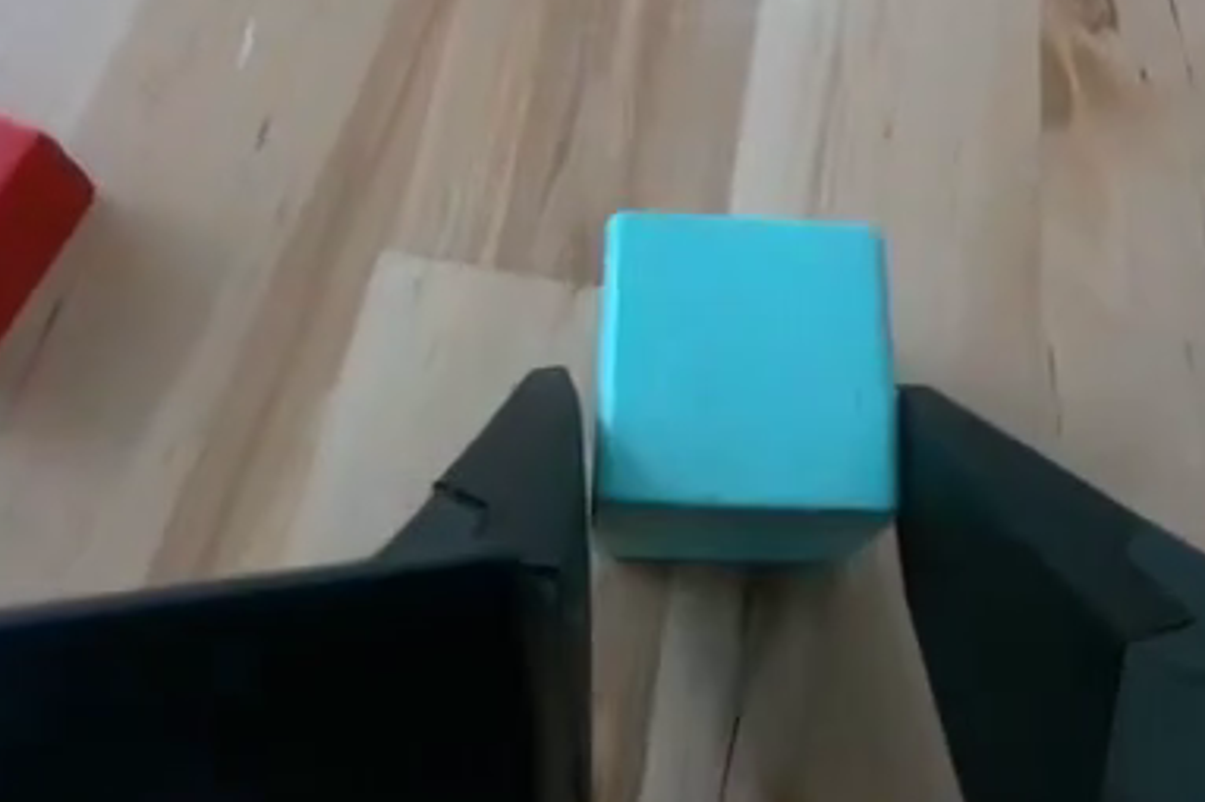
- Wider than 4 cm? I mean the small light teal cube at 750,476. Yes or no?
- No
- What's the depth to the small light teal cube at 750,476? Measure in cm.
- 9.5 cm
